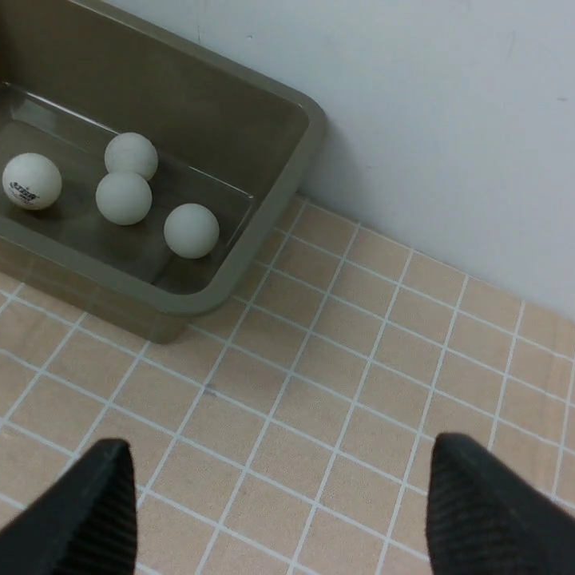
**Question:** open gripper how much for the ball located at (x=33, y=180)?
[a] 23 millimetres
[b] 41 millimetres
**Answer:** b

